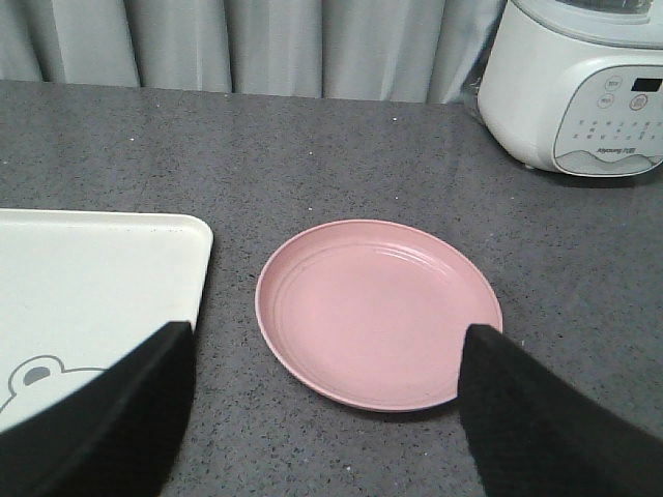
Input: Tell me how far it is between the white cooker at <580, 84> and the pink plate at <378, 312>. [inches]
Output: 12.4 inches
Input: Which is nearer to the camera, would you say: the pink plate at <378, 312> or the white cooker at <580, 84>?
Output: the pink plate
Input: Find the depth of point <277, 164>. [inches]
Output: 23.8 inches
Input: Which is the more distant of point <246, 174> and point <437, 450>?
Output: point <246, 174>
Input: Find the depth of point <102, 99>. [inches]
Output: 27.3 inches
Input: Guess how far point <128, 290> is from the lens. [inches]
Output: 17.0 inches
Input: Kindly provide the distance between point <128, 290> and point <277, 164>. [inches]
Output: 9.5 inches
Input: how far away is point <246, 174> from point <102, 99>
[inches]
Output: 10.3 inches
